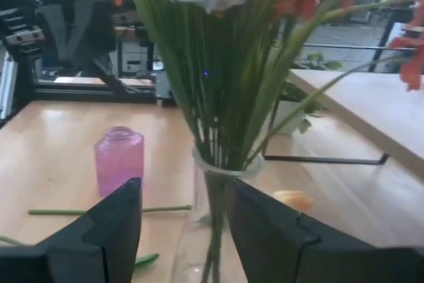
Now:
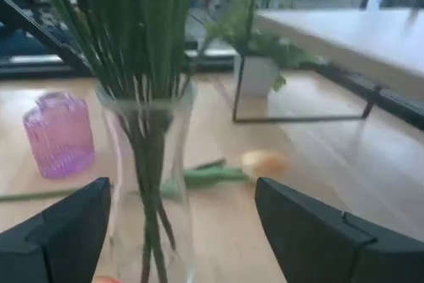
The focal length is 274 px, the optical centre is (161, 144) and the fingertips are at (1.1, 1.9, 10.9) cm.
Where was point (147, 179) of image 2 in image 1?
[220, 219]
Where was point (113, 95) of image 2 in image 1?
[202, 158]
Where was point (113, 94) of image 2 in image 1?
[202, 157]
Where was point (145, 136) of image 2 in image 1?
[220, 188]
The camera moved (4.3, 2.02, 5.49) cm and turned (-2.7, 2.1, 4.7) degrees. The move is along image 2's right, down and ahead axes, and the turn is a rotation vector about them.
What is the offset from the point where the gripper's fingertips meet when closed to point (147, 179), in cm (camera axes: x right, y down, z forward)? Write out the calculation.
Match in image 1: (220, 219)
Lens distortion: small
Without the rotation = (220, 219) rotated by (2.7, -2.1, -4.7) degrees = (214, 200)
Disparity in x = 214 - 147 = 67 px
Pixels from centre = 214 - 161 = 53 px
Depth = (focal length * move right - pixels from centre * move ahead) / disparity = (274 * 4.3 - 53 * 5.49) / 67 = (1178.2 - 290.97) / 67 = 887.23 / 67 = 13.2 cm
Right of the camera = (x - centre x) * depth / focal length = (147 - 161) * 13.2 / 274 = -0.7 cm
Down from the camera = (y - centre y) * depth / focal length = (179 - 144) * 13.2 / 274 = 1.7 cm
From the fingertips = (right, down, depth) - fingertips = (-0.7, 1.7, 13.2) - (1.1, 1.9, 10.9) = (-1.8, -0.2, 2.3) cm
If I closed now, would that point be between the fingertips? no
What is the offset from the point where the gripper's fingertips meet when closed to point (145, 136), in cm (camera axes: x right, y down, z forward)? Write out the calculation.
Match in image 1: (220, 188)
Lens distortion: small
Without the rotation = (220, 188) rotated by (2.7, -2.1, -4.7) degrees = (212, 170)
Disparity in x = 212 - 145 = 67 px
Pixels from centre = 212 - 161 = 51 px
Depth = (focal length * move right - pixels from centre * move ahead) / disparity = (274 * 4.3 - 51 * 5.49) / 67 = (1178.2 - 279.99) / 67 = 898.21 / 67 = 13.4 cm
Right of the camera = (x - centre x) * depth / focal length = (145 - 161) * 13.4 / 274 = -0.8 cm
Down from the camera = (y - centre y) * depth / focal length = (136 - 144) * 13.4 / 274 = -0.4 cm
From the fingertips = (right, down, depth) - fingertips = (-0.8, -0.4, 13.4) - (1.1, 1.9, 10.9) = (-1.9, -2.3, 2.5) cm
If I closed now, would that point be between the fingertips? no
